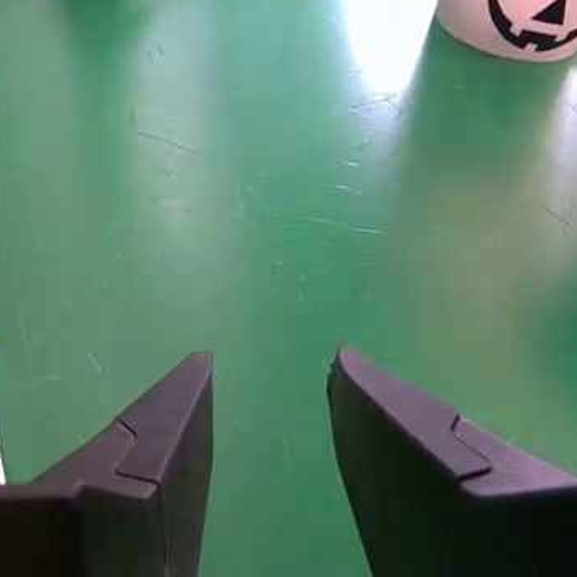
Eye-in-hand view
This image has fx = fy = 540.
Laterally, the white bucket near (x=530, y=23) lies away from the gripper tips by 8 inches right.
Along where the gripper points, the separation between its tips and the white bucket is 12 inches.
